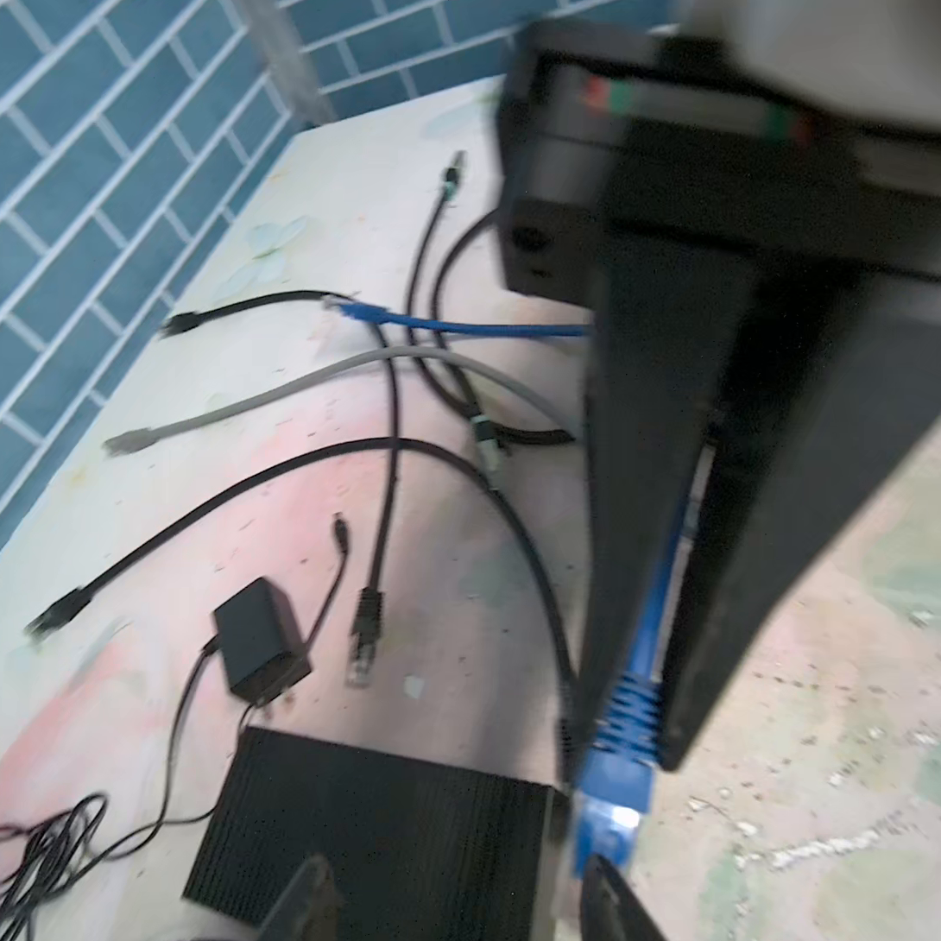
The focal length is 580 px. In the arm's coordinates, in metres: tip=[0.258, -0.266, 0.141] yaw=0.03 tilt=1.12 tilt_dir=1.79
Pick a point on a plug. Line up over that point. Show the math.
Plug: at (365, 625)
Where the gripper would land: (590, 936)
Offset right in the picture ≈ -0.087 m
Offset up in the picture ≈ 0.120 m
Picture right, in the arm's axes = (cos(yaw), sin(yaw)) = (cos(0.03), sin(0.03)) = (1.000, 0.030)
Picture up, in the arm's axes = (-sin(yaw), cos(yaw)) = (-0.030, 1.000)
Move = offset right × picture right + offset up × picture up = -0.087 × (1.000, 0.030) + 0.120 × (-0.030, 1.000) = (-0.091, 0.117) m
Target = tip + move = (0.258, -0.266) + (-0.091, 0.117) = (0.167, -0.149) m
Length of the move = √((-0.091)² + 0.117²) = 0.148 m
Already lined up (within 0.02 m)? 0.148 ≥ 0.02, so no
